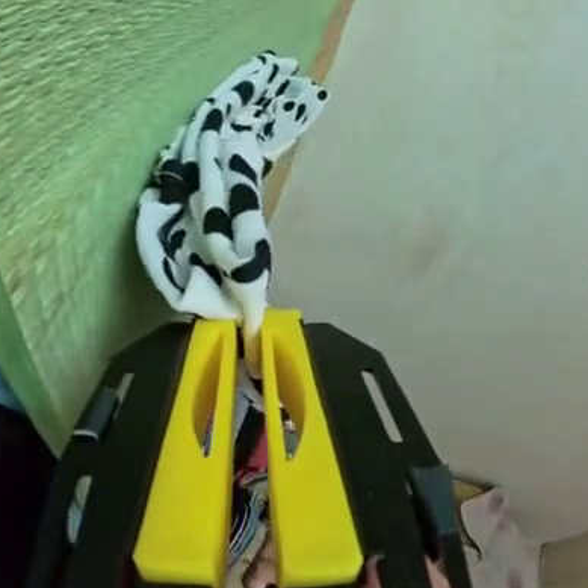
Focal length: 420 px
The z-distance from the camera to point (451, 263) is 1297 millimeters.
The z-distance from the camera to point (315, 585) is 59 millimeters.
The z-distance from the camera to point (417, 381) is 1740 millimeters.
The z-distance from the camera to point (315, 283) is 1504 millimeters.
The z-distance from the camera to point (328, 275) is 1464 millimeters.
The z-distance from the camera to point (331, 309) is 1567 millimeters.
